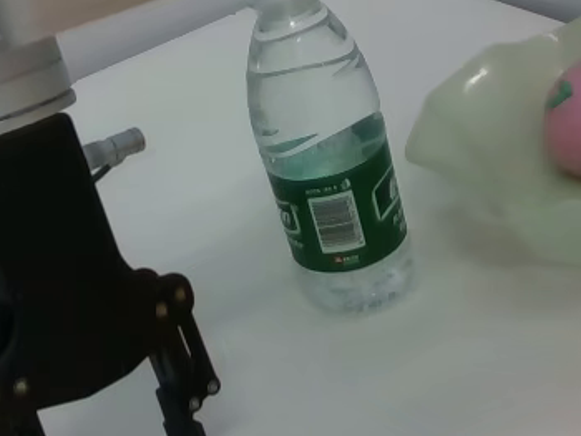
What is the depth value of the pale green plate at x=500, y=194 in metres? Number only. 0.541
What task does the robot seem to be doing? Reaching to pick up a bottle
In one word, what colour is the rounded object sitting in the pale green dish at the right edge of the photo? Pink
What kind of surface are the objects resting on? They are resting on a plain white tabletop.
